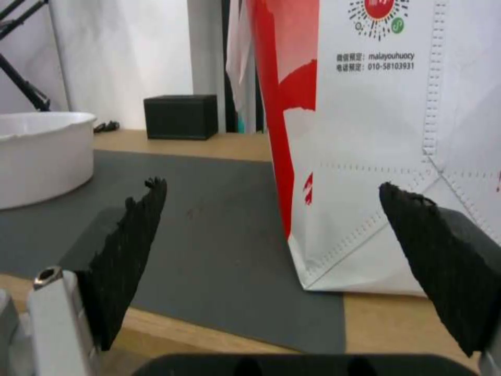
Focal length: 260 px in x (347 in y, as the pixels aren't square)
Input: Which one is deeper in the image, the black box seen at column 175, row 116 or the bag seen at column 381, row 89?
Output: the black box
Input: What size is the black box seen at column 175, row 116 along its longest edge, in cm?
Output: about 22.4 cm
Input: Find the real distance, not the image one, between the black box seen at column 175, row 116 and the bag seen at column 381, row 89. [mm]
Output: about 676 mm
